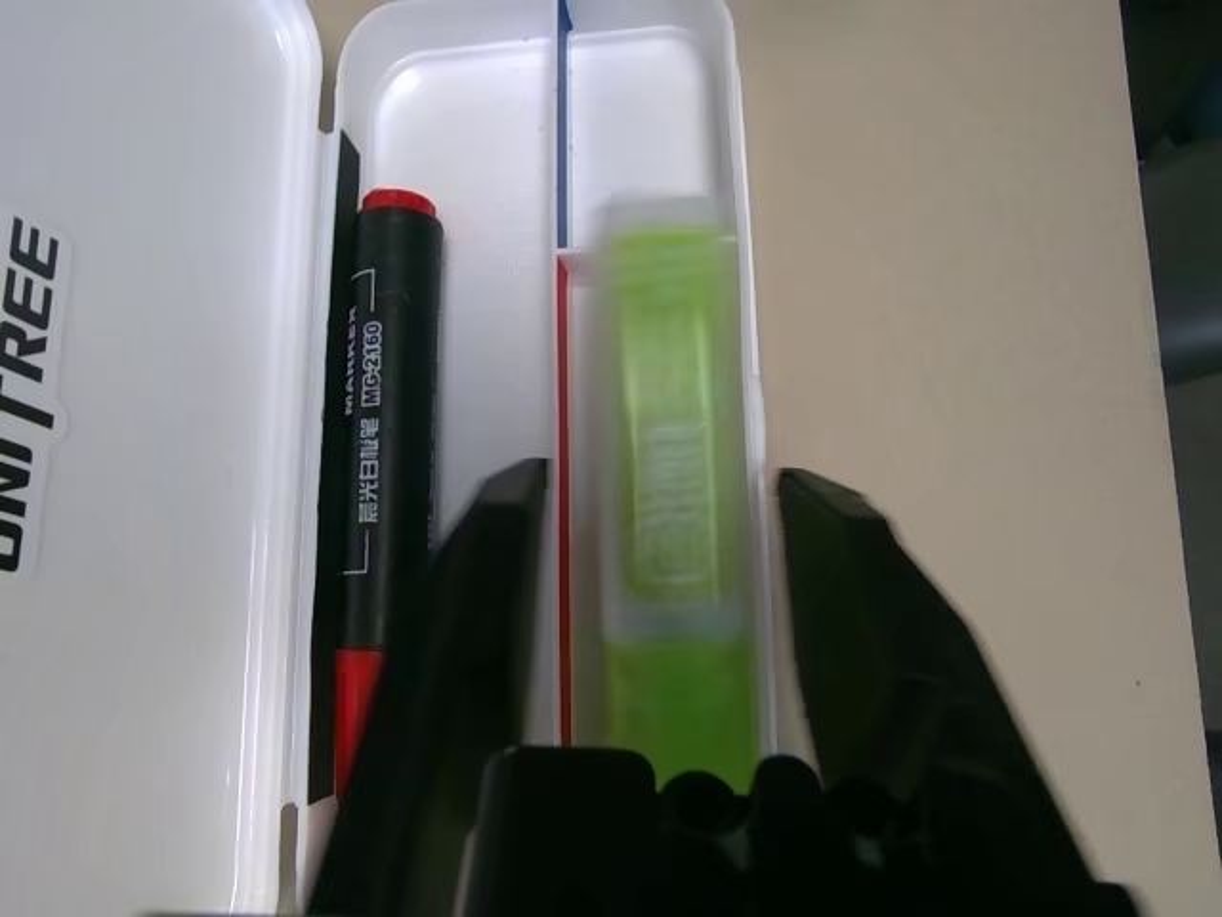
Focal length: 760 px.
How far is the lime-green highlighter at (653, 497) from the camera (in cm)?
13.8
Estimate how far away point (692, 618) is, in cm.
13.0
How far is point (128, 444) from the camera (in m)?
0.126
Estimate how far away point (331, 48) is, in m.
0.180
